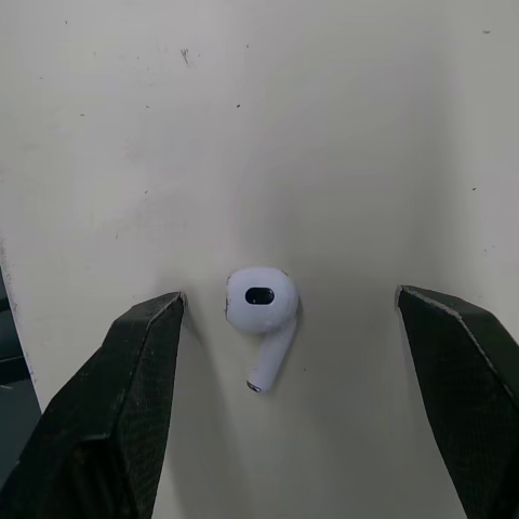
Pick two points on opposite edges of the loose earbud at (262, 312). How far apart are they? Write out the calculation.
Physical size ≈ 3.3 cm
Endpoints: (262, 267), (262, 391)
Size in pixels = 391 - 267 = 124 px
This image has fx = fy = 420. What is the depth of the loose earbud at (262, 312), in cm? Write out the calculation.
Distance = focal length · physical size / size in pixels = 420 · 3.3 / 124 = 11.2 cm
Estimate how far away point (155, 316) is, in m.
0.082
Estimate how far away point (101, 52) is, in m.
0.104
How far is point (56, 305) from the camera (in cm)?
11.5
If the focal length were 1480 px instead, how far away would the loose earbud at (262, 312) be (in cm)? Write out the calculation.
Distance = focal length · physical size / size in pixels = 1480 · 3.3 / 124 = 39.4 cm
